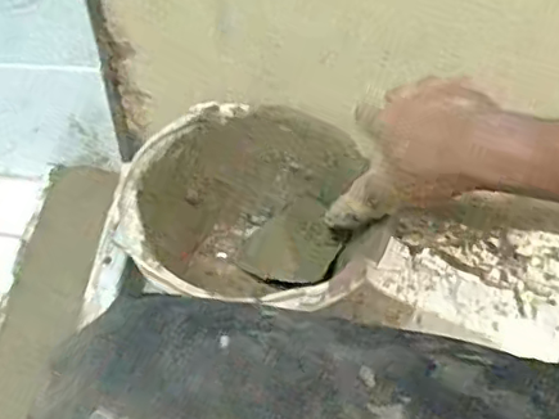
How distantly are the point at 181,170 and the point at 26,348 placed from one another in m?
0.240

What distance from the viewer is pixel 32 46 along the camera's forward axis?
720 millimetres

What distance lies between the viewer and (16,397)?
0.697 meters

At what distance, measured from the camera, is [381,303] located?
82.8 cm

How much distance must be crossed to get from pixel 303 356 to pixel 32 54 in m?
0.547

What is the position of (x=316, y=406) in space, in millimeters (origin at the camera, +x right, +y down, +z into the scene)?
(15, 78, 286)

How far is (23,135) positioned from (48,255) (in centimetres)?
14.9

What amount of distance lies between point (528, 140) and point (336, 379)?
0.261m

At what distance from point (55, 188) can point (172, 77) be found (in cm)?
17.9

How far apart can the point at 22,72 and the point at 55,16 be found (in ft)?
0.282

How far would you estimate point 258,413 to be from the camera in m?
0.276

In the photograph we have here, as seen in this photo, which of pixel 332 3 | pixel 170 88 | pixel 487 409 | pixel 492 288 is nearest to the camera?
pixel 487 409

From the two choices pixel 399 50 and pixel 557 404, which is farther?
pixel 399 50

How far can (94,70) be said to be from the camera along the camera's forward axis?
0.742 metres

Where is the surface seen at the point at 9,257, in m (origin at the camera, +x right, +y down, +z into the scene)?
(-0.309, 0.055, 0.817)

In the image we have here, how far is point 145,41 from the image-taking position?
2.351 ft

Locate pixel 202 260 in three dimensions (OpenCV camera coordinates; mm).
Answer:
(-87, 57, 814)

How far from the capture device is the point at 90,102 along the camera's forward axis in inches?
30.68

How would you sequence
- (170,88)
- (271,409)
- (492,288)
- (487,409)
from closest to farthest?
(271,409) < (487,409) < (170,88) < (492,288)

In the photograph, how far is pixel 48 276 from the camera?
2.488 feet

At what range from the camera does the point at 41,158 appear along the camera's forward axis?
2.765ft

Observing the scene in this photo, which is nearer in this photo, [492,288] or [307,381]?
[307,381]

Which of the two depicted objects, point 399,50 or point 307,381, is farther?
point 399,50
